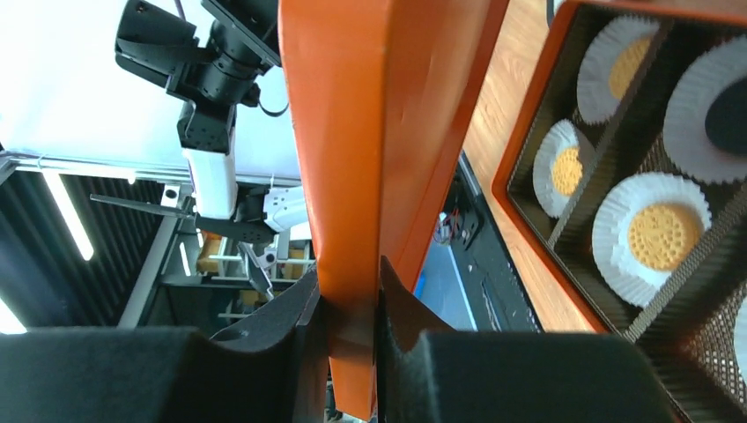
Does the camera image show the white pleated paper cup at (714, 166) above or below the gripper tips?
Above.
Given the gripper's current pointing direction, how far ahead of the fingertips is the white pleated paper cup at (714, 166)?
9.1cm.
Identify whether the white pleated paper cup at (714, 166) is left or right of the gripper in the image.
Right.
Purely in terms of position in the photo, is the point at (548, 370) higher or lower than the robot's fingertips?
Lower.
